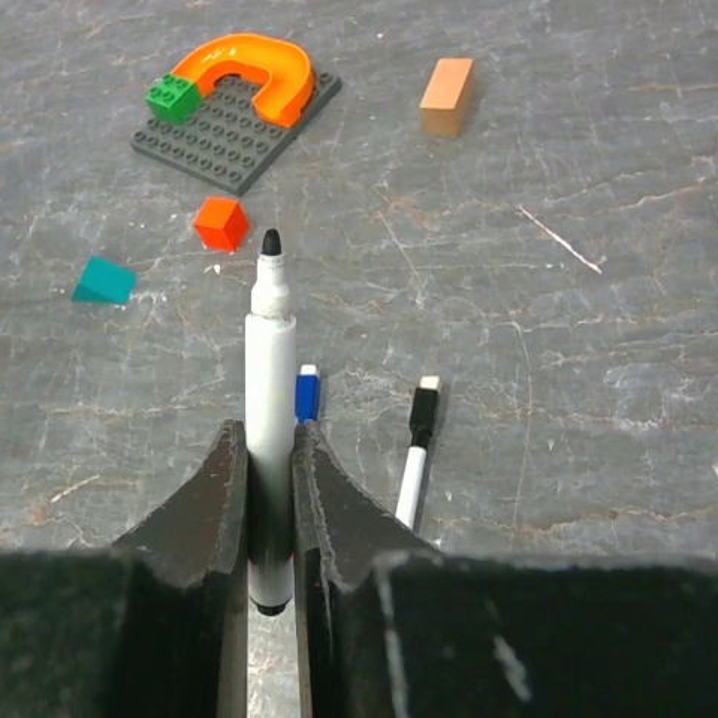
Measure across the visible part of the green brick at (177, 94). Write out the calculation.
Physical size ≈ 3.9 cm
Opposite edges: (156, 115), (191, 81)
Size in the image = √((191 - 156)² + (115 - 81)²) = 49 px
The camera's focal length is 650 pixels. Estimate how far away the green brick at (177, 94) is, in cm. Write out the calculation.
Distance = focal length × physical size / size in the image = 650 × 3.9 / 49 = 51.7 cm
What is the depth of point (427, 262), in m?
0.40
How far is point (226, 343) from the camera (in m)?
0.41
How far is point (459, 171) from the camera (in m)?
0.43
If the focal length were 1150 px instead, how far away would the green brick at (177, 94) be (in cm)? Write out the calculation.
Distance = focal length × physical size / size in the image = 1150 × 3.9 / 49 = 91.5 cm
